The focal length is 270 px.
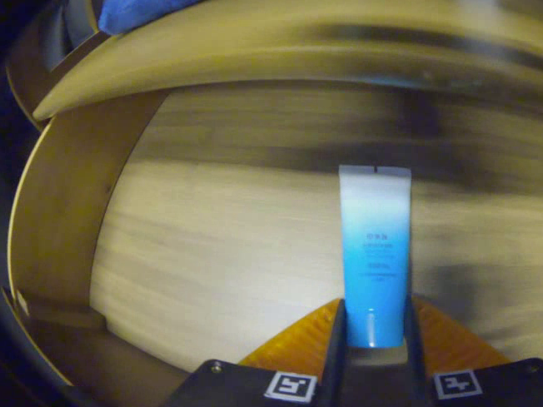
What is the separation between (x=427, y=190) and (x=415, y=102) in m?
0.096

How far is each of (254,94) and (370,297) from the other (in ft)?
0.713

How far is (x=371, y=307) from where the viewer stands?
5.18 inches

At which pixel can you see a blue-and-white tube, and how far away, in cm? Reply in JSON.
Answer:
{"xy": [375, 243], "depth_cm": 14.1}

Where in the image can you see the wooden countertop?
(355,27)

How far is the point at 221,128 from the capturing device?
0.754 ft

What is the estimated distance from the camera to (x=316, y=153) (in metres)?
0.193

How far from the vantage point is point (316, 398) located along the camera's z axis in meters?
0.063

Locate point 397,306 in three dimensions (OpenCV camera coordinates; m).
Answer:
(0.064, 0.066, 0.127)

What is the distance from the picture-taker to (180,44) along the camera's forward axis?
0.107 metres

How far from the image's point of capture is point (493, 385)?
4.2 cm

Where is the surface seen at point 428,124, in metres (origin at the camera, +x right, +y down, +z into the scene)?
(0.118, -0.074, 0.179)

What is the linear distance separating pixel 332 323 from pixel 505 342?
0.375ft

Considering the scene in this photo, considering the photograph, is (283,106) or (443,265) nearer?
(443,265)

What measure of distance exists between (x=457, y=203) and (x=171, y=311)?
8.61 inches

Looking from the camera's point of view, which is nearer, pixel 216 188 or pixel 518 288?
pixel 518 288

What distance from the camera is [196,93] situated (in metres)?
0.267

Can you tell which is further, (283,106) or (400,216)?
(283,106)

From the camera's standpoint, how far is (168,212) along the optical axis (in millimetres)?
207

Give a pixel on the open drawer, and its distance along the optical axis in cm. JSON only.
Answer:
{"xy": [213, 243], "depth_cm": 18.6}
